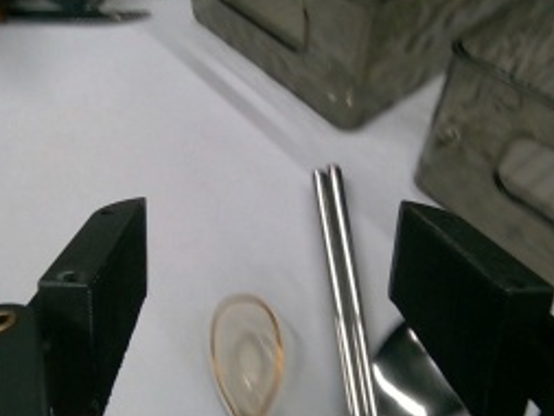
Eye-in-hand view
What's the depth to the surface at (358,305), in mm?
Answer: 196 millimeters, roughly.
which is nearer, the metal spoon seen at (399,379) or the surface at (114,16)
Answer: The metal spoon seen at (399,379) is closer to the camera.
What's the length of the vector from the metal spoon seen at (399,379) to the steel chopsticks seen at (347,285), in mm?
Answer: Somewhere around 41 millimeters.
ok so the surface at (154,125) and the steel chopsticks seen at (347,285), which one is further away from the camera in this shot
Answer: That's the surface at (154,125).
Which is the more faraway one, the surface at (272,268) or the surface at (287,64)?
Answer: I'd go with the surface at (287,64).
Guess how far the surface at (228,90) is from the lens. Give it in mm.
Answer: It's 275 millimeters away.
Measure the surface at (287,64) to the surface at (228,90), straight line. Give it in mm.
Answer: approx 39 millimeters
